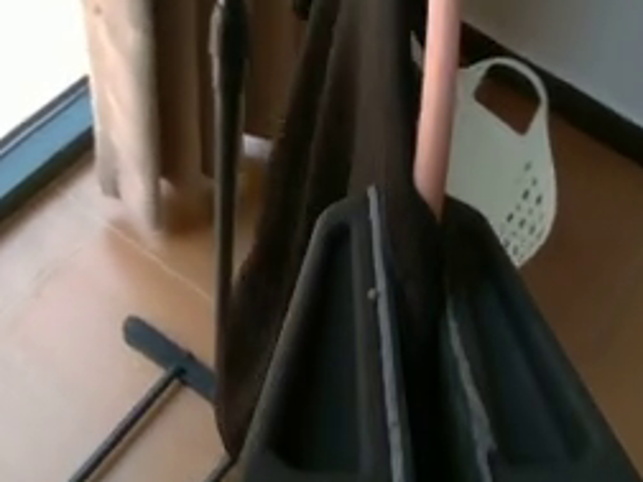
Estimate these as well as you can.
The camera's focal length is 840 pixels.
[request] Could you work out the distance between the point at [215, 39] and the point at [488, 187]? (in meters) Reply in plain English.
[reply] Close to 0.91 metres.
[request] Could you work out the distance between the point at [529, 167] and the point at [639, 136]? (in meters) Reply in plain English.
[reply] Close to 0.44 metres.
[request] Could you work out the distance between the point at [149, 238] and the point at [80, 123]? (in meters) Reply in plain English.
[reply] Close to 0.30 metres.
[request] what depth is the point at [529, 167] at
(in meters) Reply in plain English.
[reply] 1.46 metres, roughly.
